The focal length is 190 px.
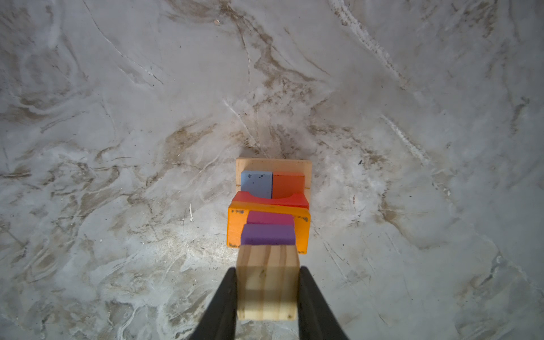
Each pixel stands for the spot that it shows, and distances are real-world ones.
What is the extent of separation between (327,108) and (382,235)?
143 mm

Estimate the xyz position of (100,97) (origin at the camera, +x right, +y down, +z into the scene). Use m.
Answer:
(-0.172, -0.069, 0.196)

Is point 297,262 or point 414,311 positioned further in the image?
point 414,311

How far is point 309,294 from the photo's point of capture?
0.243 feet

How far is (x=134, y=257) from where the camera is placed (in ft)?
0.724

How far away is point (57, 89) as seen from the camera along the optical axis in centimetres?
19.6

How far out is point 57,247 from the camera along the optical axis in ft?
0.726

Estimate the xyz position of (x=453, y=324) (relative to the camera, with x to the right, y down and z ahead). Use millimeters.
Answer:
(219, 171, 224)

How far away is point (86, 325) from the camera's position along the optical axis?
0.774 feet

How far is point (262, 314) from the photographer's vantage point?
8.9 cm

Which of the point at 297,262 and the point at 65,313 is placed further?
the point at 65,313

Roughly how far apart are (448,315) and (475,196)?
0.444 feet

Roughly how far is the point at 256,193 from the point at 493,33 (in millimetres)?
263

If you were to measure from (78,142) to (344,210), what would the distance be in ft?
0.963

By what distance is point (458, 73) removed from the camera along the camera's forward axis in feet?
0.607

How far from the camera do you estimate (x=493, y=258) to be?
0.211 meters

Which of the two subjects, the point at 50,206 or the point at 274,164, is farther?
the point at 50,206

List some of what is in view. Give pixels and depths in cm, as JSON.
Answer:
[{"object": "orange block", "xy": [233, 232], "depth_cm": 13.4}, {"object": "purple block", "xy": [267, 235], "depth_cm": 10.6}, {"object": "tan cube", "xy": [266, 282], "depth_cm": 8.6}, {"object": "magenta block", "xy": [270, 218], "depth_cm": 12.5}]
